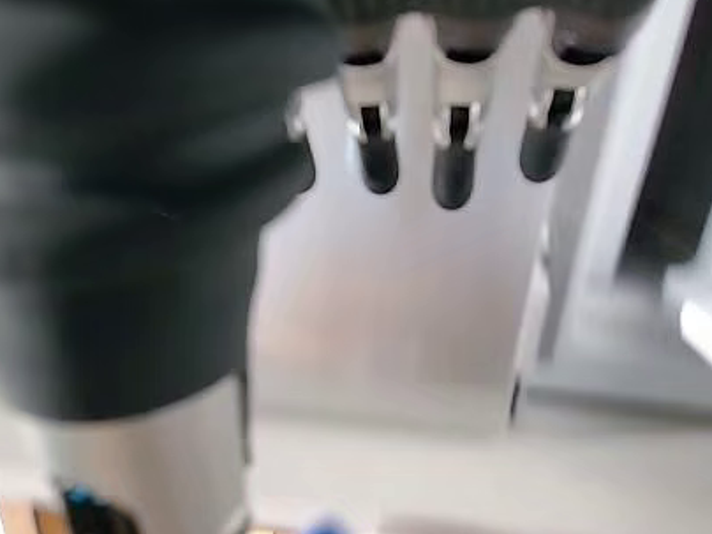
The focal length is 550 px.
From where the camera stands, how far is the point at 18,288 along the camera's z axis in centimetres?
6.2

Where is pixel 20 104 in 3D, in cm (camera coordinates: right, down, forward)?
(-2.9, -1.4, 5.0)

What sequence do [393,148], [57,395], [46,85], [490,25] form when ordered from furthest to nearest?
1. [393,148]
2. [490,25]
3. [57,395]
4. [46,85]

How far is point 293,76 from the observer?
0.200ft

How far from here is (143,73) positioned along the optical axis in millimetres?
51

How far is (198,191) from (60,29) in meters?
0.019

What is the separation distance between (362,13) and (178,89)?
0.116ft

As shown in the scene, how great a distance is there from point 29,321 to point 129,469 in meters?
0.029

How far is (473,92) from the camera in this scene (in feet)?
0.517

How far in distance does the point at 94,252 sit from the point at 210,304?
0.051 ft

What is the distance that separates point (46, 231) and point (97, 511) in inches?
2.02

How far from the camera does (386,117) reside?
0.549 feet

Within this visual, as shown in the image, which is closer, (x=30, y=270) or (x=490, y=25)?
(x=30, y=270)

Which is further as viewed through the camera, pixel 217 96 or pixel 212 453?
pixel 212 453

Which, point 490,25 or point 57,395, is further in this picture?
point 490,25

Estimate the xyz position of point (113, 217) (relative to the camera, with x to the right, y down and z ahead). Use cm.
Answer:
(-2.5, -0.5, 5.8)

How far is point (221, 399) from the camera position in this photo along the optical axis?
83 mm

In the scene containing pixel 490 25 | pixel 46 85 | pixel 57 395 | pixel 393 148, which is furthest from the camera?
pixel 393 148

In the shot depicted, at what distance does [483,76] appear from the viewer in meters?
0.152

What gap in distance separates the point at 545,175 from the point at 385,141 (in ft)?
0.181

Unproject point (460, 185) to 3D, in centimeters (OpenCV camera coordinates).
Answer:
(3.6, -2.7, 19.3)

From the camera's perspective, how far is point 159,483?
85 millimetres

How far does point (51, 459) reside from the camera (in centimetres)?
7.9
